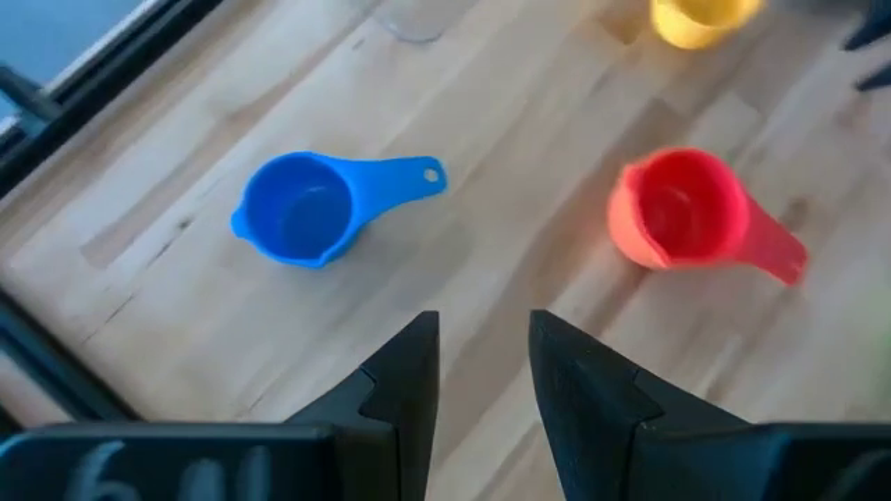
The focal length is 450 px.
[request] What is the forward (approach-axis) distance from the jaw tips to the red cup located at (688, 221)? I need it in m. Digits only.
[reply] 0.245
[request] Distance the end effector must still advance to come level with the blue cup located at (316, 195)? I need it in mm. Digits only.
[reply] 240
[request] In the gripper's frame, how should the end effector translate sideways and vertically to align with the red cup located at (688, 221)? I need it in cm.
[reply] right 17.8, then down 4.1
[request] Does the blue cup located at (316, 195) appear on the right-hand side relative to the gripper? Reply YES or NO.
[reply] NO.
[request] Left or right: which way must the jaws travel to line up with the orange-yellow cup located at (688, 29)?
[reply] right
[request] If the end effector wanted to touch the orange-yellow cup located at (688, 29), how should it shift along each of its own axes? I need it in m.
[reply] right 0.180, then up 0.102, then forward 0.300
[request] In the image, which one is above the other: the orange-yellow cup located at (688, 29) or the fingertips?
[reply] The orange-yellow cup located at (688, 29).
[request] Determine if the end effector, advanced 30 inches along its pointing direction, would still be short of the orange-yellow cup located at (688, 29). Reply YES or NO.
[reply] NO.
